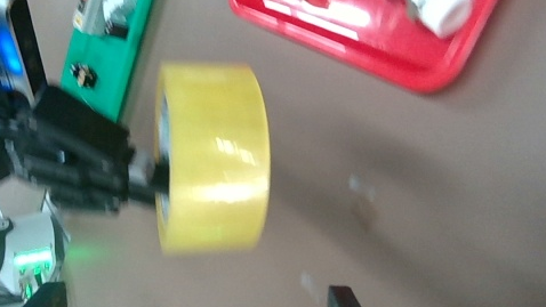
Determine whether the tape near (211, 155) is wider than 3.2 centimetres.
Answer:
yes
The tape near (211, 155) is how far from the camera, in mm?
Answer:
Approximately 272 millimetres.
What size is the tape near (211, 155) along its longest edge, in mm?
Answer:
around 128 millimetres
